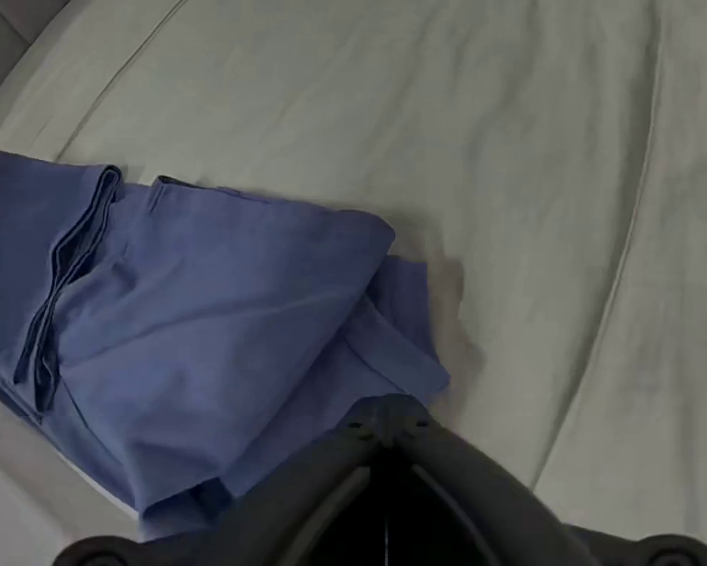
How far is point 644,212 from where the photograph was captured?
6.65 inches

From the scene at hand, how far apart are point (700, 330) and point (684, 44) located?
20.2 cm

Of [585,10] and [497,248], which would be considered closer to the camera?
[497,248]

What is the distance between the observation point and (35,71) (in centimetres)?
48.9

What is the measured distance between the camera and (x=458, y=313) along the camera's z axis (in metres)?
0.183

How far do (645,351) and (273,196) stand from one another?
0.694ft

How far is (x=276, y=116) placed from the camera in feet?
0.853

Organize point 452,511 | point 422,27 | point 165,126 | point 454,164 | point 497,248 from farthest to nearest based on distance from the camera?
point 165,126, point 422,27, point 454,164, point 497,248, point 452,511

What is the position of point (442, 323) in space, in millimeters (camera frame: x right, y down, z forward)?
(40, 19, 184)

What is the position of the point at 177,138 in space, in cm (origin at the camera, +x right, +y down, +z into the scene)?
(-13.6, -10.6, 28.5)

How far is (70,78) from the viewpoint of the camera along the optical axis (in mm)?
409

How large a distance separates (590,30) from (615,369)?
22.2 centimetres

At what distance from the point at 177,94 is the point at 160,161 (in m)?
0.072

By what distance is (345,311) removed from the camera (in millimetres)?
183

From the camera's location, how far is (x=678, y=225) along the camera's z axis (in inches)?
6.34

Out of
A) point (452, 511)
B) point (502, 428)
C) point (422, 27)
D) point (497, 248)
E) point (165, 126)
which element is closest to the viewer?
point (452, 511)

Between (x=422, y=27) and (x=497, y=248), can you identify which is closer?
(x=497, y=248)

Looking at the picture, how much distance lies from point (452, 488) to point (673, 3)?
35.9 cm

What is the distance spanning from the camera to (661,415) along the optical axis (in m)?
0.140

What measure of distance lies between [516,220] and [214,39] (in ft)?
1.038

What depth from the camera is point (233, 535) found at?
0.057m

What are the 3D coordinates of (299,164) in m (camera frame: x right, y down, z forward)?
(-0.033, -0.071, 0.240)

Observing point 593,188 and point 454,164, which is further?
point 454,164
